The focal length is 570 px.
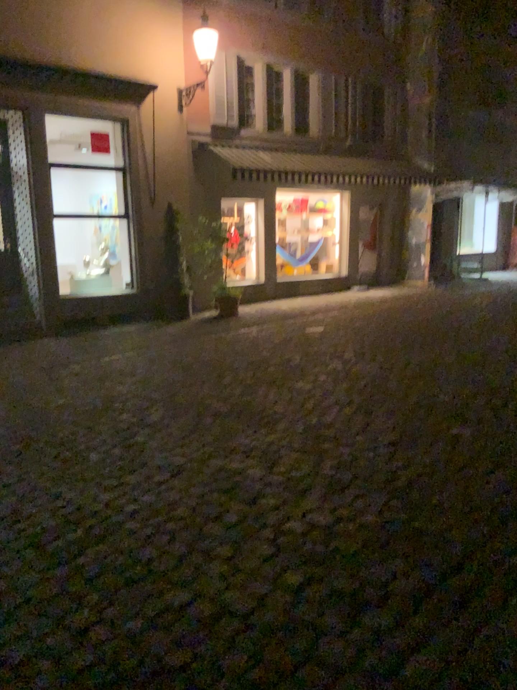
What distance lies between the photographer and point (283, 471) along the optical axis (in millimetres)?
3756

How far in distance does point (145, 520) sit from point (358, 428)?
1.93 m

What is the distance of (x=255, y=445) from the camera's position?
4289 mm

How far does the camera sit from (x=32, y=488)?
3783 mm

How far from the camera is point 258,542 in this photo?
2.89m

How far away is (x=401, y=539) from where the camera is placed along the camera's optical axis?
2812mm

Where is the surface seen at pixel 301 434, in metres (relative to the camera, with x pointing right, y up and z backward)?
(0.35, -0.75, -4.47)

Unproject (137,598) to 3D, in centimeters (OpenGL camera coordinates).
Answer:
(-52, -114, -249)

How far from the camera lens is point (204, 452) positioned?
4.18 meters

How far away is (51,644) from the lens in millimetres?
2215

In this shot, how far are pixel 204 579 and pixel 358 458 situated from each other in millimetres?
1604

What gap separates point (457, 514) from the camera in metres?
2.99

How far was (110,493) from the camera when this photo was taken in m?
3.60

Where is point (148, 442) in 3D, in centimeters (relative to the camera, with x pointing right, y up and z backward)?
(-86, -82, -448)

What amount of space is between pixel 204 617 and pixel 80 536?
106cm

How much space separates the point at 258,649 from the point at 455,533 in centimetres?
118
